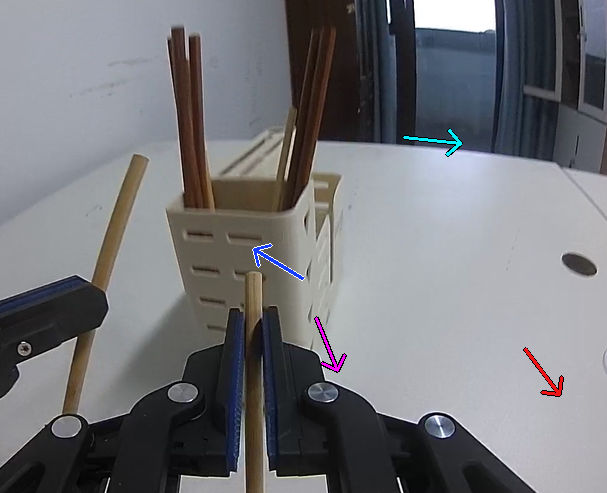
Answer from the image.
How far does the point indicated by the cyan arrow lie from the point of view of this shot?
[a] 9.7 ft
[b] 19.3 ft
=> a
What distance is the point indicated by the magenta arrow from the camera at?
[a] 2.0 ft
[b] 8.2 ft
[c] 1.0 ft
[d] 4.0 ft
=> c
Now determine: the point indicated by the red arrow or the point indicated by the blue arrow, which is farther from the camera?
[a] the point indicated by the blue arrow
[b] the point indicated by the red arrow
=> b
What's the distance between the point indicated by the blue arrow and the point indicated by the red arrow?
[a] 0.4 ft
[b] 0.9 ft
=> b
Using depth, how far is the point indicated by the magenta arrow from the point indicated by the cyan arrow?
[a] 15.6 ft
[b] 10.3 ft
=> b
